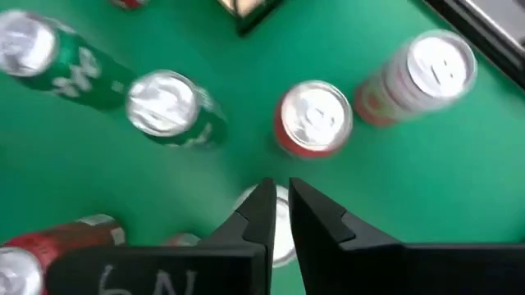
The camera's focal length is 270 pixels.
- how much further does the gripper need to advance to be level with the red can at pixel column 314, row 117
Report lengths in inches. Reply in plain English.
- Projected onto the approach axis, the distance from the fingertips to the red can at pixel column 314, row 117 comes to 4.2 in.
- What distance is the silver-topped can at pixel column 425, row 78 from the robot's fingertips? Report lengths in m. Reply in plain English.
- Distance from the claw tips to the silver-topped can at pixel column 425, row 78 is estimated at 0.169 m.
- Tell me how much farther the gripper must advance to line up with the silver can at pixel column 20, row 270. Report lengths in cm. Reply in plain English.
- The fingertips would draw even with the silver can at pixel column 20, row 270 after a forward move of 5.7 cm.
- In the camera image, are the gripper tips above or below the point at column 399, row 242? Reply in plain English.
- In the camera image, the gripper tips are above the point at column 399, row 242.
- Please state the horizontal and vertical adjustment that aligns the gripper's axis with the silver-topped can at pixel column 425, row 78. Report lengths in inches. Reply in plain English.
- The in-plane displacement from the gripper axis to the silver-topped can at pixel column 425, row 78 amounts to 4.6 in to the right and 1.3 in up.
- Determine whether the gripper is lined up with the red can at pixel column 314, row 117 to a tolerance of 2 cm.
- No
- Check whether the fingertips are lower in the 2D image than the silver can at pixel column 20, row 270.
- No.
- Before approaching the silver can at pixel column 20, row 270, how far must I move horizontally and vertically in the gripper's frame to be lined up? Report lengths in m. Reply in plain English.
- The sideways and vertical offset from the gripper's axis to the silver can at pixel column 20, row 270 is 0.192 m to the left and 0.102 m down.
